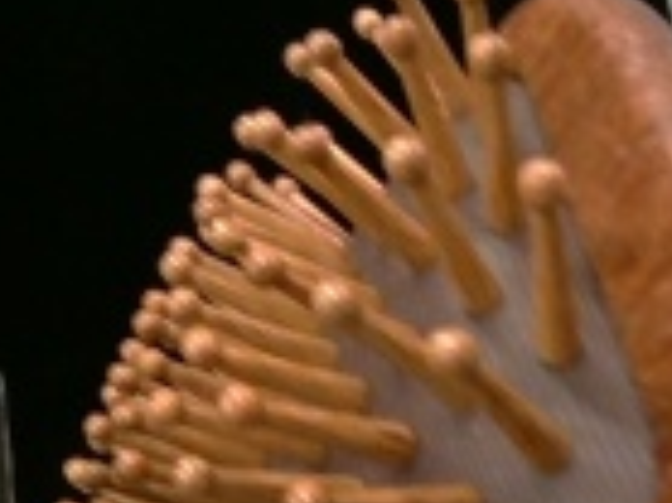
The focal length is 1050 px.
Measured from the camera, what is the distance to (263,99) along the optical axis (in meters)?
1.465

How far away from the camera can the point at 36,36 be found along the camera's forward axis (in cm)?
127.6

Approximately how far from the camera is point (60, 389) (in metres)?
1.319

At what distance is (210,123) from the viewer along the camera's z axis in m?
1.425

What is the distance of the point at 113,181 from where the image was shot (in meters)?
1.352

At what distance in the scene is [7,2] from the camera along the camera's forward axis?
1.250 m

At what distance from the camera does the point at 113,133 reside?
1347 millimetres

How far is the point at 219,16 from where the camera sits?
55.78 inches

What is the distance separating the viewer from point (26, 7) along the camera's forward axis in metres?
1.264
